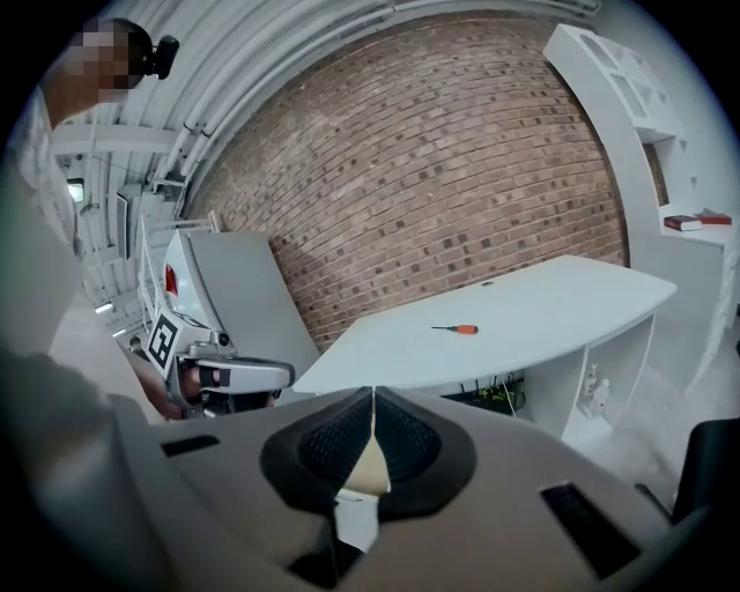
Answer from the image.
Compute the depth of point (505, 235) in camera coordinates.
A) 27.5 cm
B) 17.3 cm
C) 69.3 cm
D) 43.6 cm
C)

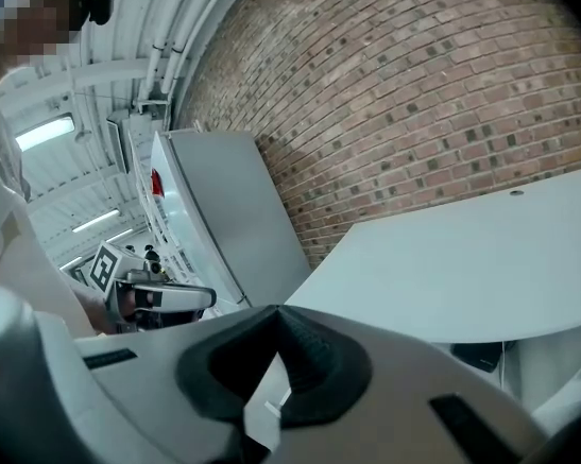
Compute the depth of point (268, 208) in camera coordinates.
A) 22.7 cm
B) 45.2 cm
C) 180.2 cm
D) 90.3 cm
D)

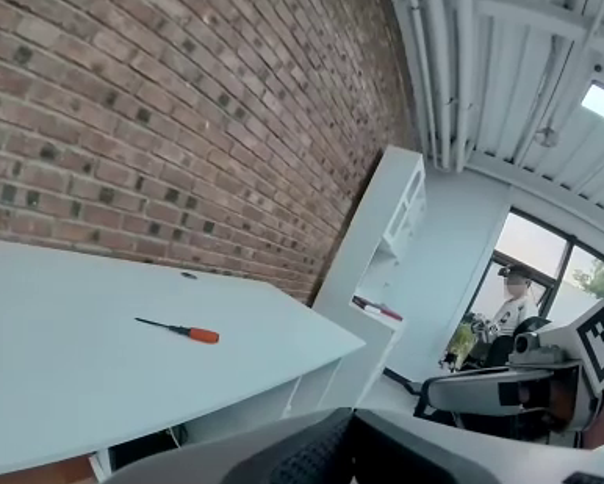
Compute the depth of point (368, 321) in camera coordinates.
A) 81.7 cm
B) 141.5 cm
B)

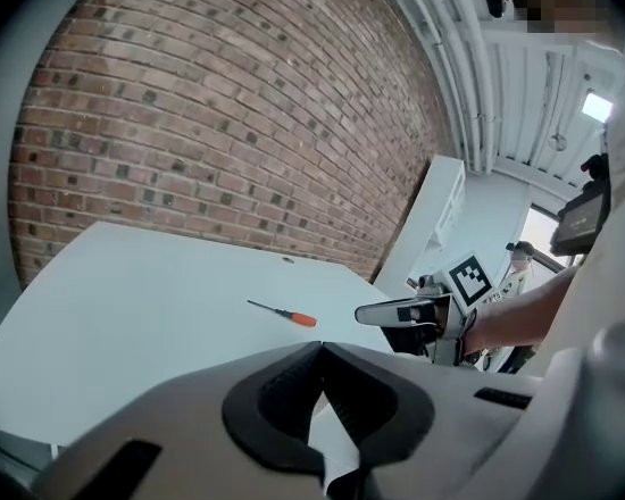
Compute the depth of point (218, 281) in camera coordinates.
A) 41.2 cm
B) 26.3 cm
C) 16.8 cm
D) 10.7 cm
A)

